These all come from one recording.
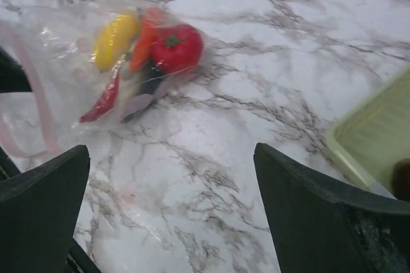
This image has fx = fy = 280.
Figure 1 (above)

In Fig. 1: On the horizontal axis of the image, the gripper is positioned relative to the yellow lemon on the right.
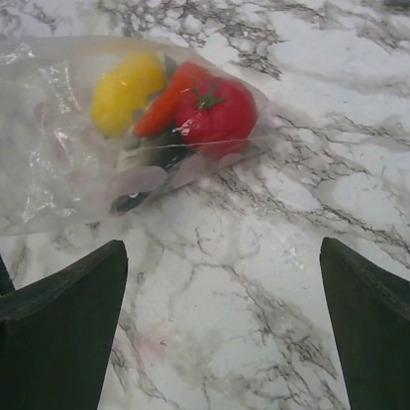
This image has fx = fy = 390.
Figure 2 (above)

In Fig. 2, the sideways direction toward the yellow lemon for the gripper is left.
